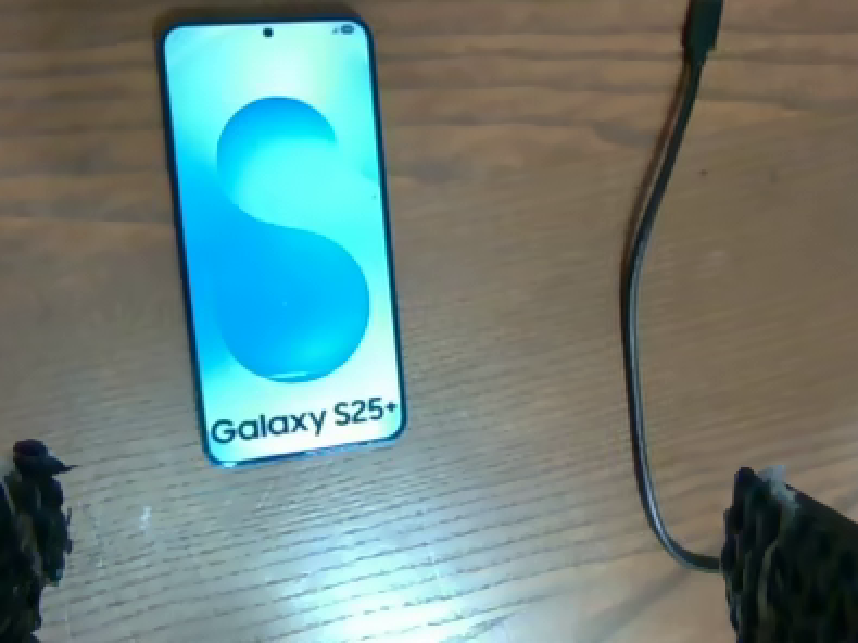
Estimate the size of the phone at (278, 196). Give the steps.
Physical size ≈ 15.6 cm
Edge pixels: (262, 18), (303, 452)
Apparent size = sqrt((303 - 262)^2 + (452 - 18)^2) = 436 px
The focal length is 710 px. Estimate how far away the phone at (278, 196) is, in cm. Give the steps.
Depth = focal length * physical size / apparent size = 710 * 15.6 / 436 = 25.4 cm
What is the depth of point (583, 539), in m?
0.298
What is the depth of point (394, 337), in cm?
26.5
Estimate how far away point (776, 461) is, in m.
0.321
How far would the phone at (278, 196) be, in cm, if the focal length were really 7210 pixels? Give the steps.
Depth = focal length * physical size / apparent size = 7210 * 15.6 / 436 = 258.0 cm
